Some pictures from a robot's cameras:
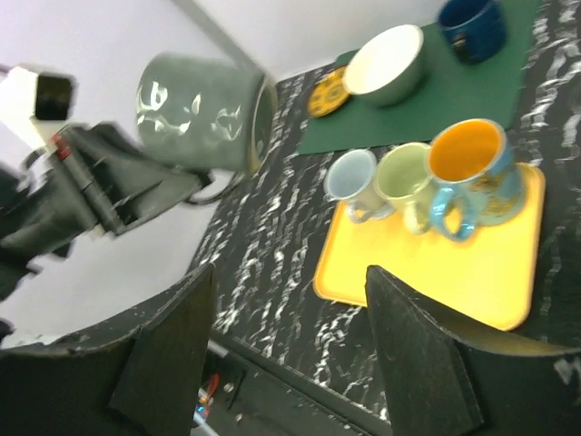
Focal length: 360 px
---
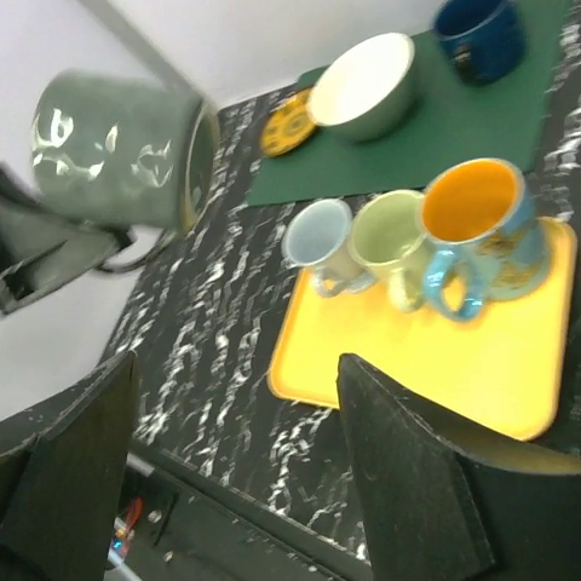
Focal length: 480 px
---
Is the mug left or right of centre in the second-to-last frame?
right
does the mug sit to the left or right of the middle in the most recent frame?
right
